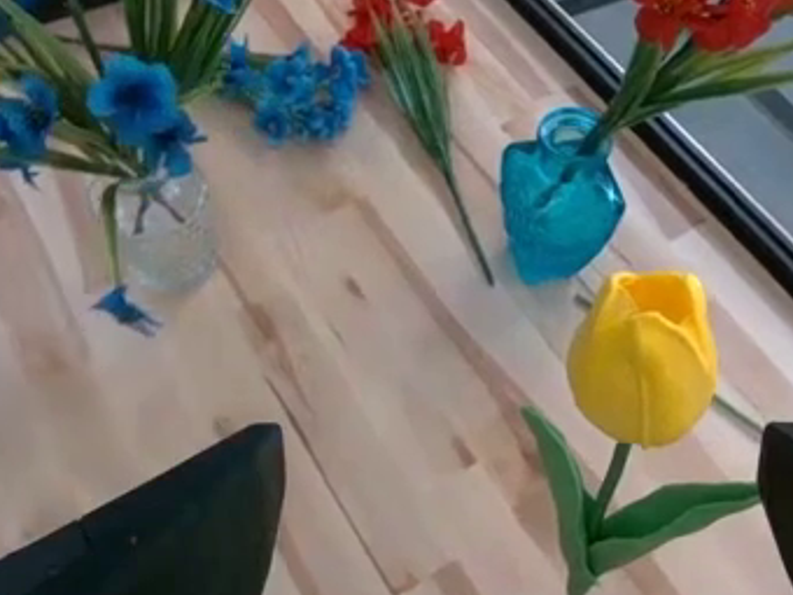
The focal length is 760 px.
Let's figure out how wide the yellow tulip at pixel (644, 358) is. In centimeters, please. 3.4 cm
